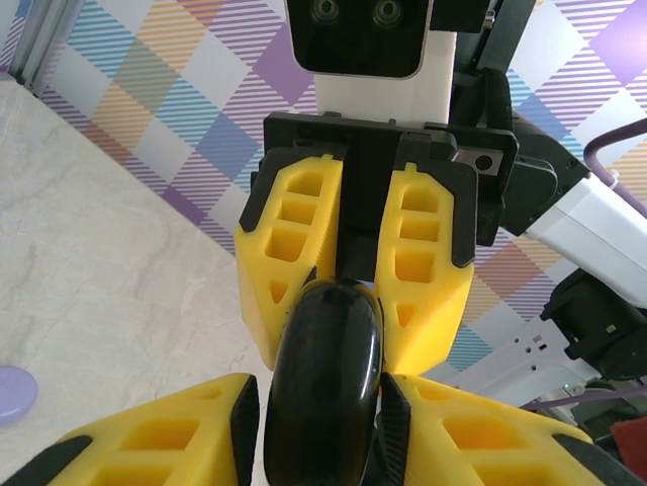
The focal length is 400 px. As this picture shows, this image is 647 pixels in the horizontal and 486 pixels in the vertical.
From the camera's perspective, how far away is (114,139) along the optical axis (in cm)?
72.3

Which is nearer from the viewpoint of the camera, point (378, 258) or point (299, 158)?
point (378, 258)

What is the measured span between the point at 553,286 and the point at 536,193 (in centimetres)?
60.3

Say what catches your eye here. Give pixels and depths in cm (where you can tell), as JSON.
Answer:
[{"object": "lilac disc", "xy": [12, 393]}, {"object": "glossy black charging case", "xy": [324, 375], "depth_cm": 7.4}]

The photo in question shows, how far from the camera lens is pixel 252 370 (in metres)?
0.555

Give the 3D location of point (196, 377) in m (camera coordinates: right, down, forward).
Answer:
(-0.149, 0.163, 0.485)

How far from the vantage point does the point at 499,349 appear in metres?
0.439

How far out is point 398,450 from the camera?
0.079m

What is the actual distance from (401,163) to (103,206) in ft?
1.841

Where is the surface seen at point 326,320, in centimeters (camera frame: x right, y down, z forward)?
(0.2, 1.5, 8.0)

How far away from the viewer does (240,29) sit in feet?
2.024

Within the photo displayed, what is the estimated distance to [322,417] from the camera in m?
0.071

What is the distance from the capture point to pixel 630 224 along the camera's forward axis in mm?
279

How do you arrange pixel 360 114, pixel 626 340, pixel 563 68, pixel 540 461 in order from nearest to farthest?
pixel 540 461 → pixel 360 114 → pixel 626 340 → pixel 563 68

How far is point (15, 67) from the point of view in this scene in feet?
2.148

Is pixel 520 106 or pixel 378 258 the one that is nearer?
pixel 378 258

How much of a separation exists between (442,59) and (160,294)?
49.3 centimetres

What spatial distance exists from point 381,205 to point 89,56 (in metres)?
0.722
